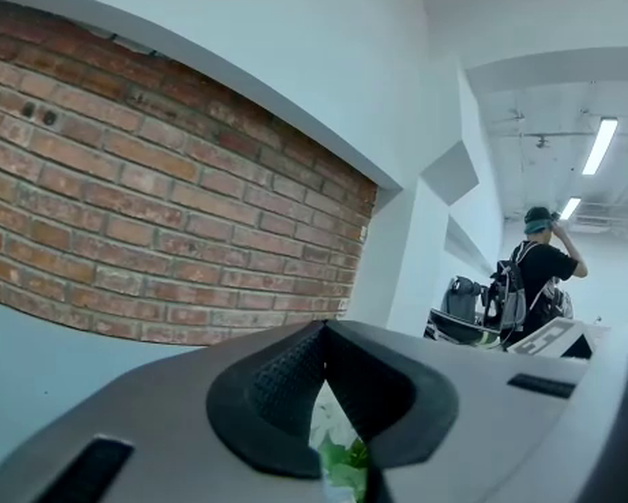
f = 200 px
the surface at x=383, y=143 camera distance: 24.8 in
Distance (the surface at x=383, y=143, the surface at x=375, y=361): 28.6 in
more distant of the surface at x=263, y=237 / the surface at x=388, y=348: the surface at x=263, y=237
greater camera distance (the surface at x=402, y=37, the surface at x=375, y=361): the surface at x=402, y=37
